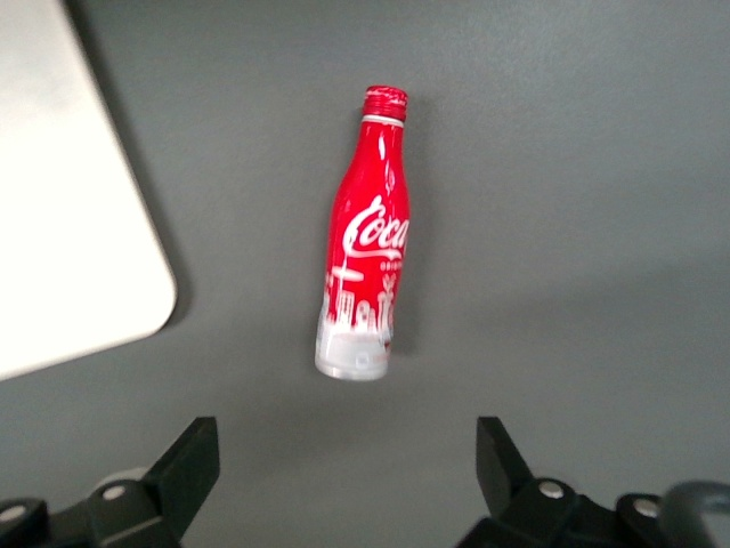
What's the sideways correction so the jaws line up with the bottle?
From here, 1.0 centimetres to the right.
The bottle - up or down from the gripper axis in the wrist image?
In the picture, up.
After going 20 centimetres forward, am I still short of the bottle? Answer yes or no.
No.
